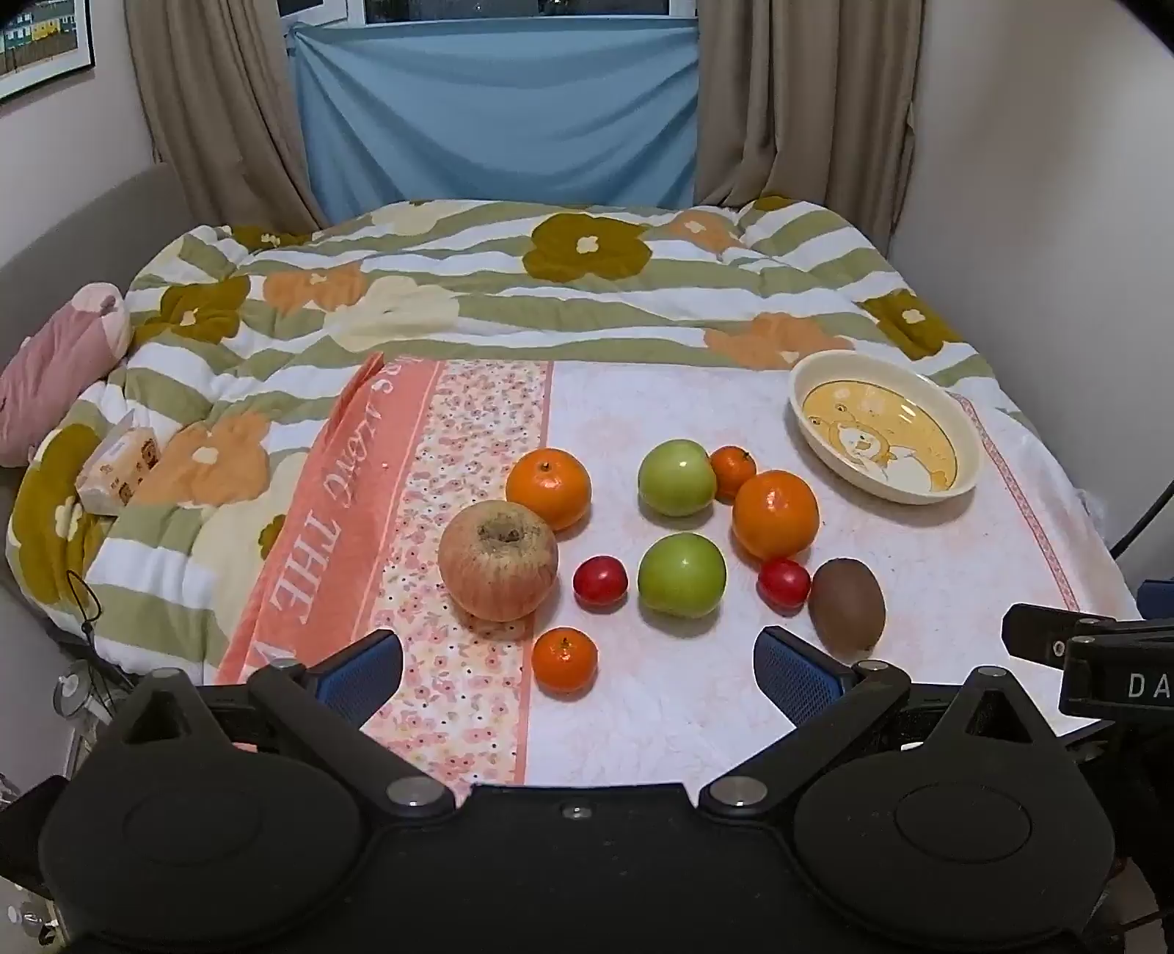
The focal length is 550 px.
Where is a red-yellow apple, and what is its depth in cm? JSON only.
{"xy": [499, 551], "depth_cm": 29.8}
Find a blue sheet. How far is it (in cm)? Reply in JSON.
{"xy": [560, 111], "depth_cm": 124.7}
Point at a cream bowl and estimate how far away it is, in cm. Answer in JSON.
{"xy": [829, 365], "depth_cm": 48.5}
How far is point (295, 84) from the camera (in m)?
1.056
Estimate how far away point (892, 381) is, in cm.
48.3
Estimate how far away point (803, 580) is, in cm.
32.8
